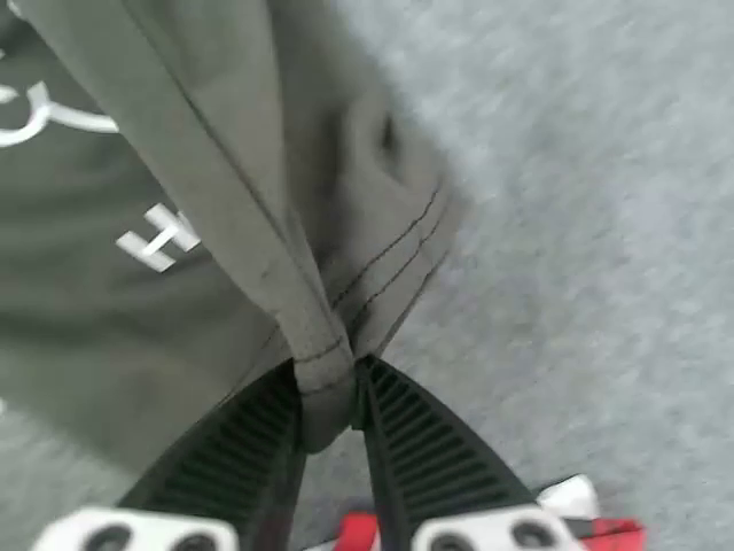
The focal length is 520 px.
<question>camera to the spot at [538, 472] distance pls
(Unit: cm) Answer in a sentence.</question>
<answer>Along the camera's viewing axis, the spot at [538, 472] is 28.5 centimeters out.</answer>
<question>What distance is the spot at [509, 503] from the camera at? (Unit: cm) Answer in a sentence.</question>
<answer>Seen from the camera, the spot at [509, 503] lies at a depth of 8.2 centimeters.</answer>
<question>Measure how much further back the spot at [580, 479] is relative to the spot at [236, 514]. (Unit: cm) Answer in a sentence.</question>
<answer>Relative to the camera, the spot at [580, 479] is deeper than the spot at [236, 514] by 21.4 centimeters.</answer>
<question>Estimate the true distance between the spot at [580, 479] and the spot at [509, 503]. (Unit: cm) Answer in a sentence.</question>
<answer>The spot at [509, 503] lies at a distance from the spot at [580, 479] of about 24.5 centimeters.</answer>
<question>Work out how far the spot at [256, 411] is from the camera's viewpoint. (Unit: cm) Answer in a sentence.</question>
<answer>The spot at [256, 411] is at a depth of 10.5 centimeters.</answer>
